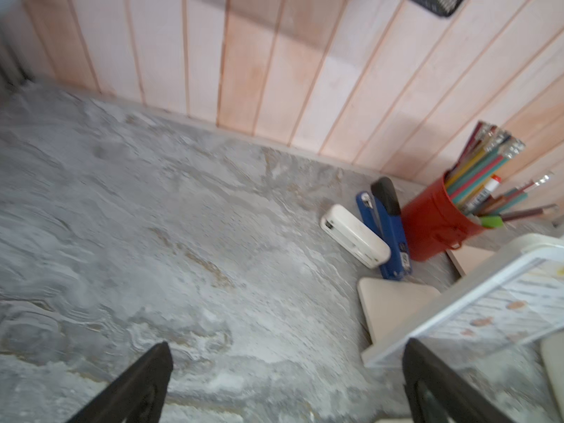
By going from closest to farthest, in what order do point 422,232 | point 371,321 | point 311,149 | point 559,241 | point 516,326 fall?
point 559,241
point 516,326
point 371,321
point 422,232
point 311,149

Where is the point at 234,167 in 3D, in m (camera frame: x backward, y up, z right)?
(-0.375, 0.064, -0.074)

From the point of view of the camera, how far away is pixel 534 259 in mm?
156

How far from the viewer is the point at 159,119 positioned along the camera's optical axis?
1.247ft

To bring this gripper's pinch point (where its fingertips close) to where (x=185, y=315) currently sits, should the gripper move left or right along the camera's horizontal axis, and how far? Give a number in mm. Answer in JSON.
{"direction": "left", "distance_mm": 106}

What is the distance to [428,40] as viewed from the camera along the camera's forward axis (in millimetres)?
316

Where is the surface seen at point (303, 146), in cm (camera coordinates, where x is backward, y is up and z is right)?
(-45.1, 11.5, 4.1)

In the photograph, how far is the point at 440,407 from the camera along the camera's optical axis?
70 mm

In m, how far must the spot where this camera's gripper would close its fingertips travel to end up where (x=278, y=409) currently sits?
0.199

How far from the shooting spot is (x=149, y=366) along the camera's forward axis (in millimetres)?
81

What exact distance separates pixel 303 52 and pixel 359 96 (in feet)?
0.360

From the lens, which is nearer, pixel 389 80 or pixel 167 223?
pixel 167 223

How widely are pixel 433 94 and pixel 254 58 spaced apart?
282 millimetres

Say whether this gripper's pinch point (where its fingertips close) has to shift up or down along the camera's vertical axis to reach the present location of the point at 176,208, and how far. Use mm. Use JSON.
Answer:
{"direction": "up", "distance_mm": 56}

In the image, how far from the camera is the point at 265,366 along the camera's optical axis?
254mm

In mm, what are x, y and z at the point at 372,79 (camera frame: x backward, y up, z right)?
(-356, 184, 136)

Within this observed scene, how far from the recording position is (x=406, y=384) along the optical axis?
91 mm

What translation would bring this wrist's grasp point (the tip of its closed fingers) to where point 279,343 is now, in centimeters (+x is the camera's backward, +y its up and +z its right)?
(-17.4, -9.0, -0.4)

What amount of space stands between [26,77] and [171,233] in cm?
30.4

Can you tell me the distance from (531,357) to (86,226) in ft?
2.137

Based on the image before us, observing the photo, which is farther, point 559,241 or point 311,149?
point 311,149

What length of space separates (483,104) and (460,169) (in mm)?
164

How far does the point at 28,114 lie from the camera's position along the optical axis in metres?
0.318

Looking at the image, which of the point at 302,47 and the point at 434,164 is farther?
the point at 434,164

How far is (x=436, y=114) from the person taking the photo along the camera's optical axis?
1.316 feet

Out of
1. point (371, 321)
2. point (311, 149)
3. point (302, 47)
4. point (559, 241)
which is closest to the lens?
point (559, 241)

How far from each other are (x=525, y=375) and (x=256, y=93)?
0.567 meters
